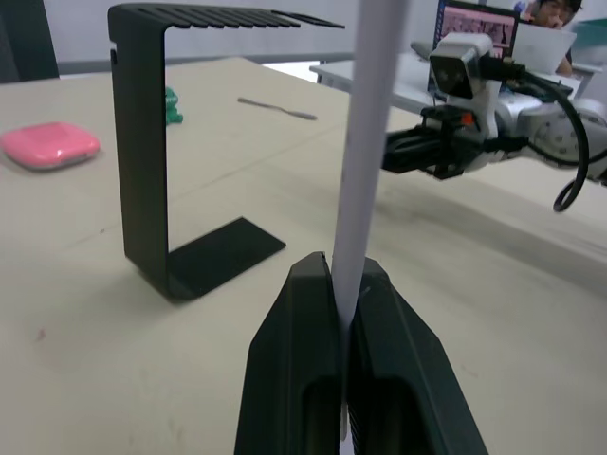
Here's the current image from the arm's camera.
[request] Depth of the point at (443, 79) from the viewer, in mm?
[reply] 347 millimeters
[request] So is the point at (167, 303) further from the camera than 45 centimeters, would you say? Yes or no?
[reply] No
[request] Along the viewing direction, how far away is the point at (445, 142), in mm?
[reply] 367 millimeters
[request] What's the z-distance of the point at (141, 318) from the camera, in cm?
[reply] 25.6 centimeters
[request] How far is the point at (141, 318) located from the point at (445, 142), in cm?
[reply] 31.1 centimeters
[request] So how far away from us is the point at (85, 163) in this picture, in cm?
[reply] 40.7 centimeters
